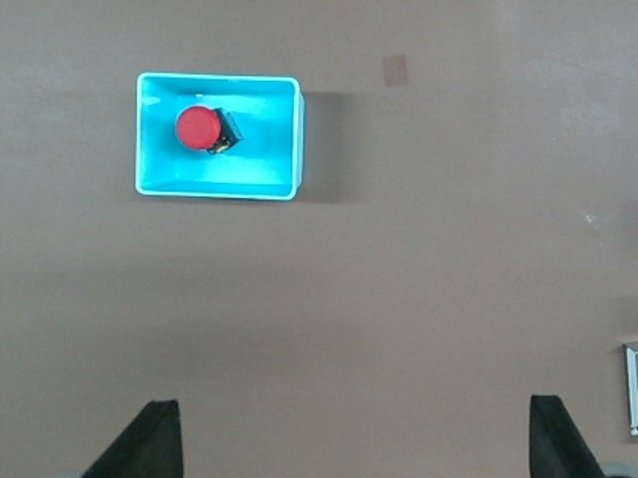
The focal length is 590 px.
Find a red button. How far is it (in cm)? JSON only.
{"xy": [200, 128], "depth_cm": 51.3}
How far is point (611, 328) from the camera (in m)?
0.601
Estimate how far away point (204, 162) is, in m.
0.597
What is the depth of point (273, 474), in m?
0.612
